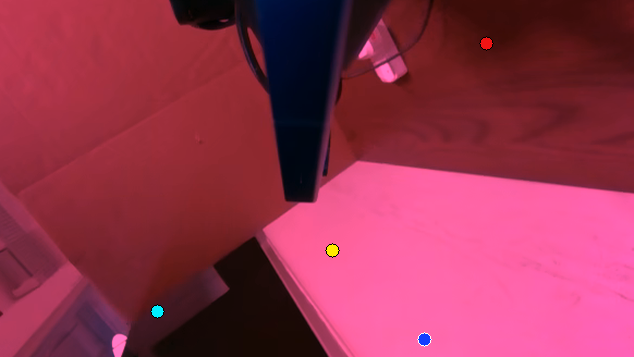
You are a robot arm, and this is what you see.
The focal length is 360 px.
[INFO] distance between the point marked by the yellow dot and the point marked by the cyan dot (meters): 0.569
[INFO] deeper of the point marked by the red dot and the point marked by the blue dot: point marked by the red dot
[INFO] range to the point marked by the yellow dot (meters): 0.671
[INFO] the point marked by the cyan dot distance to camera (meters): 0.932
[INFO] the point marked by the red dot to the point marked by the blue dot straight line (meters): 0.363
